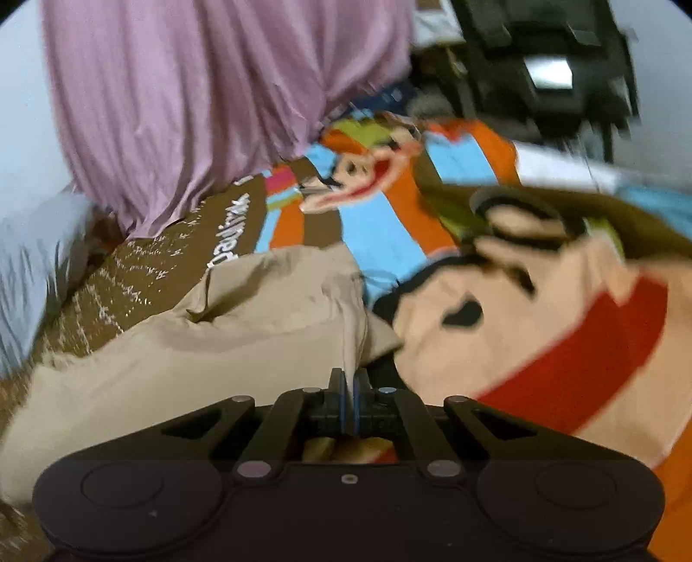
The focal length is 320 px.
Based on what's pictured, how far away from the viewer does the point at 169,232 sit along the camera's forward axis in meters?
0.870

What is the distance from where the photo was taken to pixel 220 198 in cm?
96.6

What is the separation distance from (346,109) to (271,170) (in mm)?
490

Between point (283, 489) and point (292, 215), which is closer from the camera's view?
point (283, 489)

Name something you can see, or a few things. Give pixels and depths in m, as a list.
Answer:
- colourful cartoon blanket (540, 324): 0.166 m
- black office chair (545, 65): 0.539 m

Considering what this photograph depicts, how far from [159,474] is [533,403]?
0.149 metres

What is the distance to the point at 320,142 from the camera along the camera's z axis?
103.3cm

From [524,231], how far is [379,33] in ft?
4.653

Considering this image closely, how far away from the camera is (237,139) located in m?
1.146

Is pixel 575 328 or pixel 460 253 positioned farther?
pixel 460 253

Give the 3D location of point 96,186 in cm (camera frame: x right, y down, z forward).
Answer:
(-113.8, -50.6, 105.3)

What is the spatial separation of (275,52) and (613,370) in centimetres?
146.9

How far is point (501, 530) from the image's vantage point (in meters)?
0.038

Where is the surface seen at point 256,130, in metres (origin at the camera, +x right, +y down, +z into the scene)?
(-0.376, -0.675, 1.137)

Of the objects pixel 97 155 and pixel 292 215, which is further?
pixel 97 155

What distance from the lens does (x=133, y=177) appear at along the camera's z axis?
1039 millimetres

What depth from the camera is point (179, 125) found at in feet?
3.011

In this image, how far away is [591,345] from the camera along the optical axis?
12.6 centimetres
